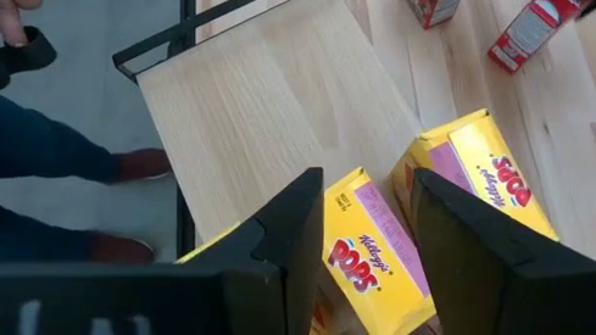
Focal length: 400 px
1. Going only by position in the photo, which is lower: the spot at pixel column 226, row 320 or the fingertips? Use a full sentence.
The spot at pixel column 226, row 320 is lower in the photo.
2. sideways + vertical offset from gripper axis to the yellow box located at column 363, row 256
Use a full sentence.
To line the gripper up with the yellow box located at column 363, row 256 in its own frame, it should move 0.003 meters to the right and 0.063 meters down.
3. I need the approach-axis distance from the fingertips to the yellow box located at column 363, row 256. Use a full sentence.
Counting only the direction the gripper points, the yellow box located at column 363, row 256 is ahead of the jaw tips by 0.046 meters.
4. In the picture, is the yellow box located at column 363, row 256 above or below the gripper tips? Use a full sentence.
The yellow box located at column 363, row 256 appears below the gripper tips in the picture.
